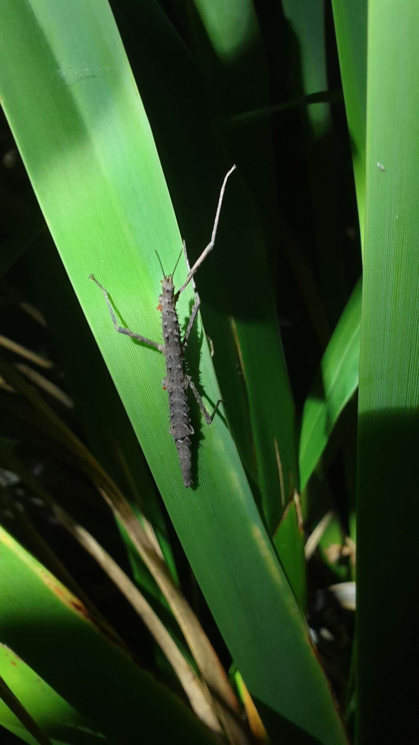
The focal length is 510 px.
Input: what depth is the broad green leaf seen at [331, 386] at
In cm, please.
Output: 17.7 cm
